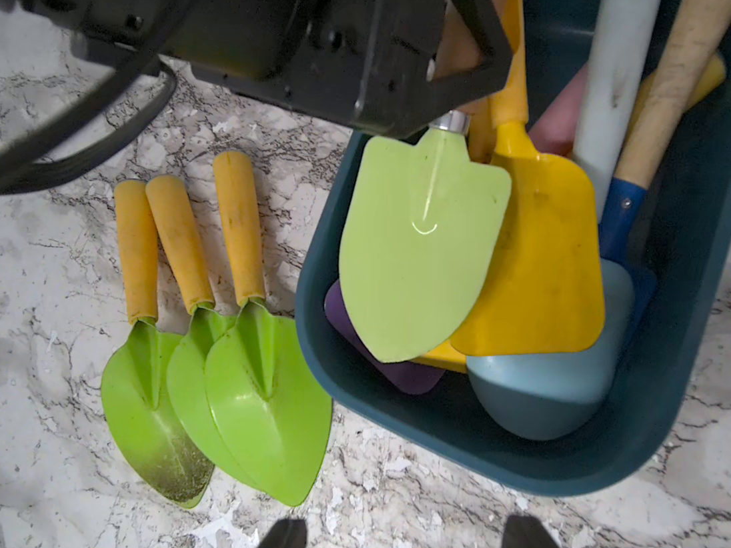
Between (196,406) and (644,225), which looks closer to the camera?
(644,225)

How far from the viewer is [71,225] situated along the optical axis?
14.62 inches

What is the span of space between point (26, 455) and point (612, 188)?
41.2 centimetres

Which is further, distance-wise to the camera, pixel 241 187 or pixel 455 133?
pixel 241 187

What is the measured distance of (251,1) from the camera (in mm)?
100

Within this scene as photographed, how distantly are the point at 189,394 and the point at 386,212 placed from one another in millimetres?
165

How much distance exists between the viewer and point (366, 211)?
18.4 centimetres

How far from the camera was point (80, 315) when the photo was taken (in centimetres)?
34.6

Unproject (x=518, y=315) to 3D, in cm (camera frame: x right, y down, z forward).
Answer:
(6.1, 1.6, 17.4)

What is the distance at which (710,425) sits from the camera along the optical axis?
20.0 cm

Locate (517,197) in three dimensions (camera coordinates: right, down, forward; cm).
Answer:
(6.1, -2.8, 17.7)

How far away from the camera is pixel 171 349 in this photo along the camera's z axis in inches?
11.09

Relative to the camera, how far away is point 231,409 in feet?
0.838

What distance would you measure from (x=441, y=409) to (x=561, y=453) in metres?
0.060

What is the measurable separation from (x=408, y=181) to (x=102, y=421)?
0.277 meters

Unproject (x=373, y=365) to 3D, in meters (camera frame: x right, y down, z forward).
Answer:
(0.005, 0.044, 0.230)

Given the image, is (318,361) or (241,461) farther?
(241,461)

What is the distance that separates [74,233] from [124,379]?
0.488ft

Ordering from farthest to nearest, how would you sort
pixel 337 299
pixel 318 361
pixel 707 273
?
pixel 337 299 → pixel 318 361 → pixel 707 273

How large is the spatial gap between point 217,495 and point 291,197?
18.1 cm

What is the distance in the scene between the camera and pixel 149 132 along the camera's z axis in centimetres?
36.6

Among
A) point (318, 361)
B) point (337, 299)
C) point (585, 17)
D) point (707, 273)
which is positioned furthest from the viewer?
point (585, 17)

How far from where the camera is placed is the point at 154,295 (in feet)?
0.981
